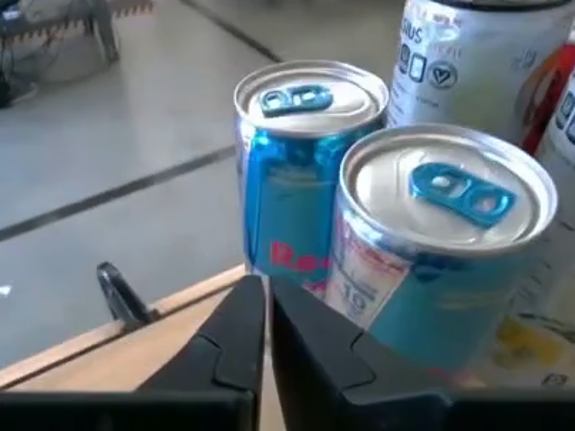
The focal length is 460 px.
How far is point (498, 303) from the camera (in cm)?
12.3
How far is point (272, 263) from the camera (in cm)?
18.3
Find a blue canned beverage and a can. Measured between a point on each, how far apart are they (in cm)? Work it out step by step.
Blue canned beverage: pixel (309, 101), depth ~ 15.3 cm
Can: pixel (447, 197), depth ~ 11.6 cm
Offset across the image ~ 4.3 cm
Depth offset = 15.3 - 11.6 = 3.7 cm
Straight-line distance = sqrt(offset across the image**2 + depth offset**2) = sqrt(4.3**2 + 3.7**2) = 5.7 cm
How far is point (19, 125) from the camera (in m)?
2.331
